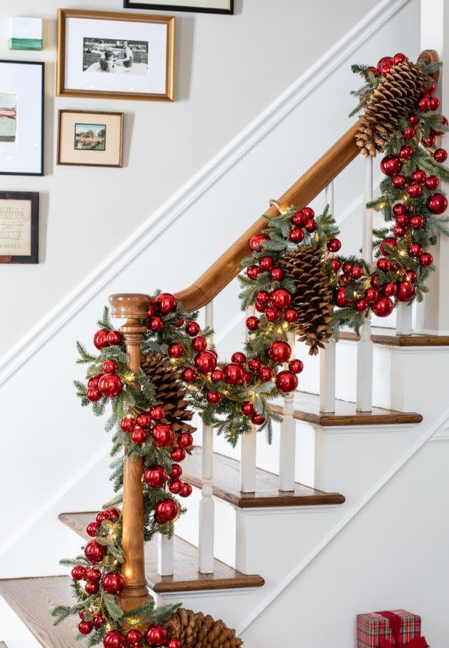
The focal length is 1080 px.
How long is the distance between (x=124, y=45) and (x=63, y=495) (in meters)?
1.63

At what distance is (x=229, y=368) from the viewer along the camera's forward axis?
282cm

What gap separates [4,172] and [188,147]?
0.69 metres

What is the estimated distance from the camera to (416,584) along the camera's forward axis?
3173 millimetres

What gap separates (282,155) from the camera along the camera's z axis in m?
4.14

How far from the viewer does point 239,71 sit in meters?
4.05

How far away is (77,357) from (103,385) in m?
1.21

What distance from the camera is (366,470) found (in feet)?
10.3

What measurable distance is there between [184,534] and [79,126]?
1.49 metres

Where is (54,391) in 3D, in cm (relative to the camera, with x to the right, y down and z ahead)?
(-61, 24, 384)

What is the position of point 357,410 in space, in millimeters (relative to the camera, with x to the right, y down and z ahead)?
(392, 254, 3169)

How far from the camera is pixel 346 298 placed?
306 centimetres

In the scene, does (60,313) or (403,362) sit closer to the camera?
(403,362)

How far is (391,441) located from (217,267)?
74 centimetres

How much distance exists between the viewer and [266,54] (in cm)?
409

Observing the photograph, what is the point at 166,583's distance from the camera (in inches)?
112

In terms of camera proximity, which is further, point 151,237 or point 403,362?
point 151,237

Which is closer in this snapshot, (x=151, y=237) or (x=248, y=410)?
(x=248, y=410)

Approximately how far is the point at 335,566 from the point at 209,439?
56 centimetres

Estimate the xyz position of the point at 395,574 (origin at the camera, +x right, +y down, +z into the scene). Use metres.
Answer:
(0.50, 0.74, 3.16)

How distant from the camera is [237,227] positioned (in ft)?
13.4
